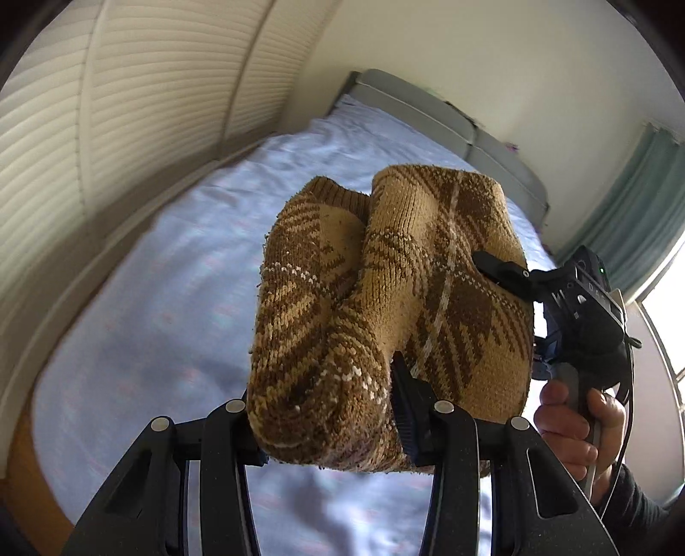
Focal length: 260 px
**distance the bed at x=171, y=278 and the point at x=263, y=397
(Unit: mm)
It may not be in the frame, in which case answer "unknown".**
240 mm

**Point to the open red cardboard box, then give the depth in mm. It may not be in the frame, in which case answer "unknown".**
unknown

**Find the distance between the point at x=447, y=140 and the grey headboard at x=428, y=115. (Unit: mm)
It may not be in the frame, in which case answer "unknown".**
220 mm

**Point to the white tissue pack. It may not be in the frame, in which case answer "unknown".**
unknown

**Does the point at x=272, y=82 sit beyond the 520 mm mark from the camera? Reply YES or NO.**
YES

